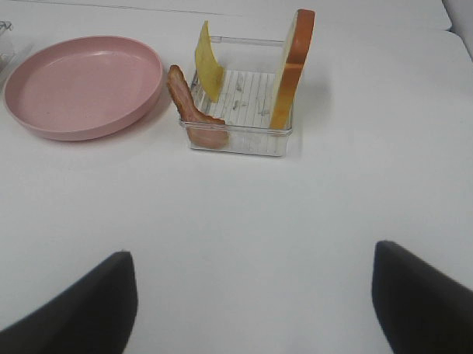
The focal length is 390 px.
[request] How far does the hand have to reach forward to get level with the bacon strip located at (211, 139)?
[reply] It's 34.6 centimeters.
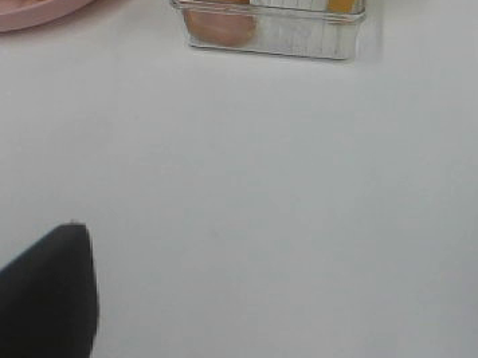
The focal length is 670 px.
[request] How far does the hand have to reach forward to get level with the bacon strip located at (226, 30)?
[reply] It's 34.6 centimeters.
